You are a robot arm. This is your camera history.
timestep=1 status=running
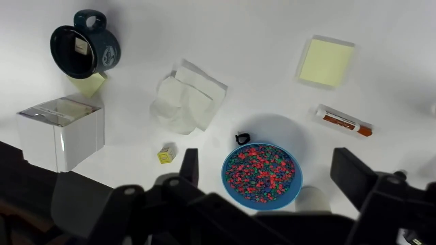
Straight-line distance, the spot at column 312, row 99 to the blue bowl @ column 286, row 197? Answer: 235 mm
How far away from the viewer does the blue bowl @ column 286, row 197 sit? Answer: 585 mm
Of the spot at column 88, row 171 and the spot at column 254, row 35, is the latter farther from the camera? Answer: no
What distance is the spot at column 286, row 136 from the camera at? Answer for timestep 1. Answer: 576 mm
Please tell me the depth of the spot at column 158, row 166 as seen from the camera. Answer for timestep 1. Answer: 698 mm
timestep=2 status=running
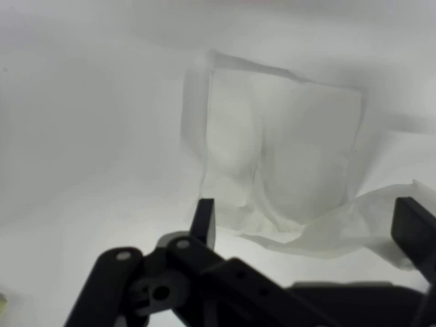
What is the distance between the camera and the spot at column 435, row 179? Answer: 268 mm
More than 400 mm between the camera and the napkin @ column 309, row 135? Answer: no
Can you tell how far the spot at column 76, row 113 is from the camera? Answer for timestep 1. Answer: 576 mm
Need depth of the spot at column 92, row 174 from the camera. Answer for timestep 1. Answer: 771 mm
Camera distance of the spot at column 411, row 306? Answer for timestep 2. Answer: 83 mm
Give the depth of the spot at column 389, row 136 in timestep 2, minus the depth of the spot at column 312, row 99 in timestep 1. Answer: -272 mm
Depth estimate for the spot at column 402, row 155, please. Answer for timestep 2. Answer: 261 mm
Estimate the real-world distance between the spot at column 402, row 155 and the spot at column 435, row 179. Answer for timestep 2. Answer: 40 mm
